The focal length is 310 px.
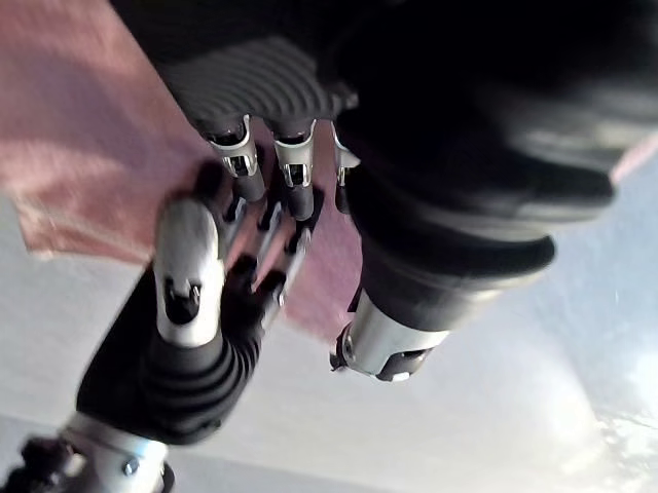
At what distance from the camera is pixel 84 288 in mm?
257

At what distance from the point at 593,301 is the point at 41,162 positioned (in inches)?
15.01

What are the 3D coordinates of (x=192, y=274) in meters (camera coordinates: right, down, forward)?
(-0.049, 0.006, 0.104)

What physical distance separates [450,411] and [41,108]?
47.0cm

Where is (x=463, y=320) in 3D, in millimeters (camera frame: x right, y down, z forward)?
(31, 16, 76)

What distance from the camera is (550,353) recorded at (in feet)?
0.955

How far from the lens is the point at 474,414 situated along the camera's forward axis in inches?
15.80

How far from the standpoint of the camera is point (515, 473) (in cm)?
51.4

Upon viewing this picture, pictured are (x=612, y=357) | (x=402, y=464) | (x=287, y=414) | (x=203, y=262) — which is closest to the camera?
(x=203, y=262)

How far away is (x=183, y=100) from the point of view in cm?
7.8

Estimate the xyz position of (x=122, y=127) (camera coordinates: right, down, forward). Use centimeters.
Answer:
(-11.0, -6.6, 15.9)

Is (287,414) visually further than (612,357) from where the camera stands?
Yes

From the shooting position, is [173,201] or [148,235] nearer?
[173,201]

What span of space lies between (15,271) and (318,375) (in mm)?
283

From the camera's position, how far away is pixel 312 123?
4.80 inches

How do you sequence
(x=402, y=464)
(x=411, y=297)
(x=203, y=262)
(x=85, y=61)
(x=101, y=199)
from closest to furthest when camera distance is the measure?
1. (x=411, y=297)
2. (x=203, y=262)
3. (x=85, y=61)
4. (x=101, y=199)
5. (x=402, y=464)

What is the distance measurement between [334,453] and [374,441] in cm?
10.3

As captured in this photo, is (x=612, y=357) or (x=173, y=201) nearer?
(x=173, y=201)

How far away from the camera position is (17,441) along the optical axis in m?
0.560

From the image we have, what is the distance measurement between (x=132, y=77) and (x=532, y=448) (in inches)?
24.33

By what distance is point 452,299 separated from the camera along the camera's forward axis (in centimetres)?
6.8

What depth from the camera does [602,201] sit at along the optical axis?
50mm

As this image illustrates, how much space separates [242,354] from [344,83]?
109 mm
